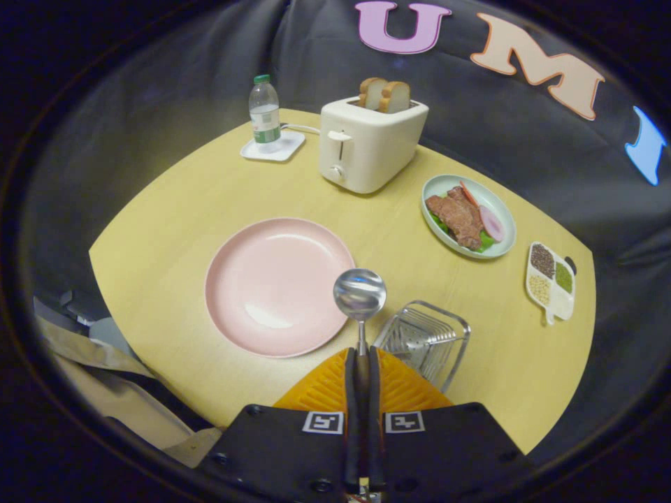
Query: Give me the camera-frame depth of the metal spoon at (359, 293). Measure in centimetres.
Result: 19.0
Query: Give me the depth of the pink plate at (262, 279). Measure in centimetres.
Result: 31.3
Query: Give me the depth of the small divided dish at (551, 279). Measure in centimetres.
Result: 28.7
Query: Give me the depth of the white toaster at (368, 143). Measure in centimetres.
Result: 29.6
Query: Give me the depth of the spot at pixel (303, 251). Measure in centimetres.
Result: 33.6
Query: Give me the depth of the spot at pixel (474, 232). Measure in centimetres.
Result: 30.4
